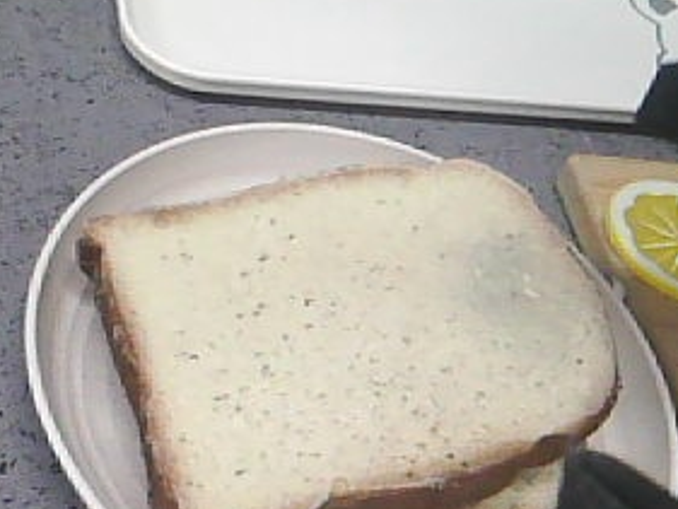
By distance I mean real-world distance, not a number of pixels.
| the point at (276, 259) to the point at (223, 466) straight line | 6.7 cm |
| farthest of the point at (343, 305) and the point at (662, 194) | the point at (662, 194) |
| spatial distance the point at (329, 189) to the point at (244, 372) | 6.9 cm |
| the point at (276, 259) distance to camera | 33.7 cm |
